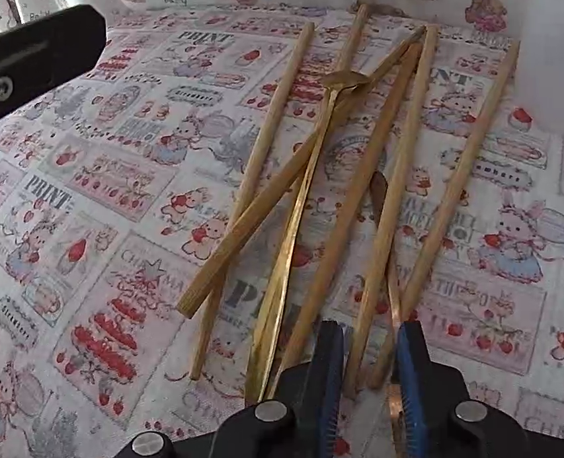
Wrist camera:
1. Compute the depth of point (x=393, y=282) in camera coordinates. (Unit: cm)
Around 14.4 cm.
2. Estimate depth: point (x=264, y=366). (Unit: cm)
Around 13.5 cm.
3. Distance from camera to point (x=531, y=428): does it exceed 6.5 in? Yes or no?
No.
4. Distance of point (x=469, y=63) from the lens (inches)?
Around 8.5 in.
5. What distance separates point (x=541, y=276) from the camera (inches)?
Around 5.2 in.
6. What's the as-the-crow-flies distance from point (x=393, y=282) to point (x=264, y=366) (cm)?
Around 5.6 cm.
